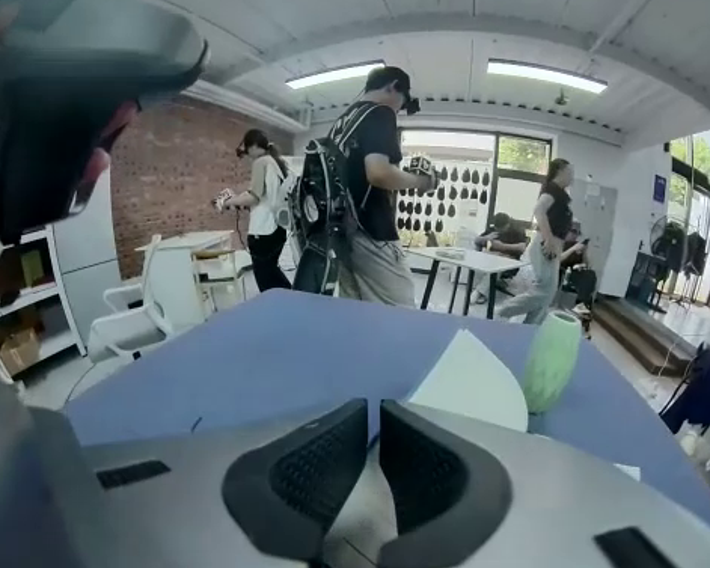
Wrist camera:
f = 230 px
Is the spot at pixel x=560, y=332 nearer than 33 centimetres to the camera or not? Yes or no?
yes
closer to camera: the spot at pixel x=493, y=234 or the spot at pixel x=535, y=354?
the spot at pixel x=535, y=354
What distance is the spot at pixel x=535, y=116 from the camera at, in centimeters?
239.6 centimetres
